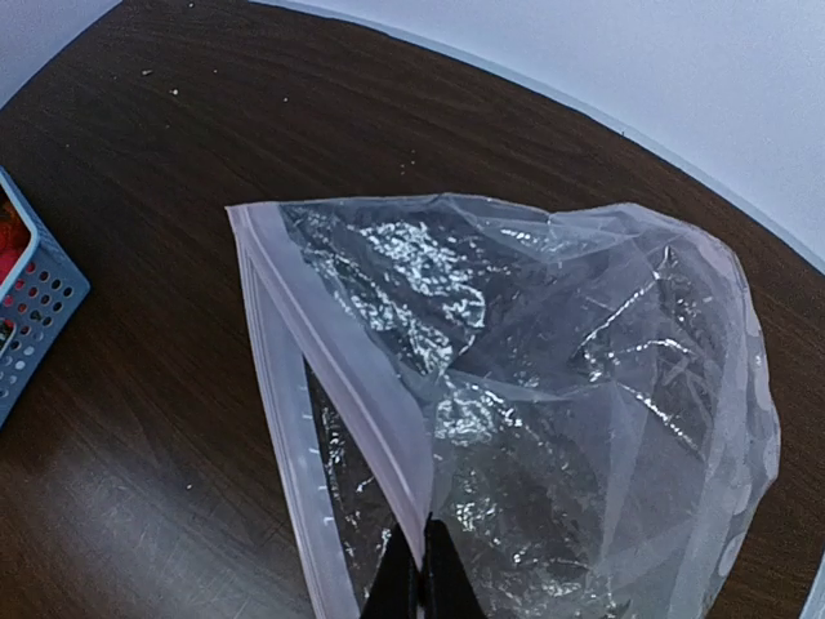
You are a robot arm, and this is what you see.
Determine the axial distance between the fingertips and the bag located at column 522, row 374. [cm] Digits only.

17.5

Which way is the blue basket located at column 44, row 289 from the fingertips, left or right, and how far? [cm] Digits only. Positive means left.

+27.3

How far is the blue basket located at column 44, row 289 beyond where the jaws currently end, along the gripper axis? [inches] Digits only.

6.2

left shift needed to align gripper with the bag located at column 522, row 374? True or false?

False

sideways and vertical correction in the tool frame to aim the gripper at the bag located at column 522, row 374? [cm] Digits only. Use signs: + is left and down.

[-6.5, +6.5]

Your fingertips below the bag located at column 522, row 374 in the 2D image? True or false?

True

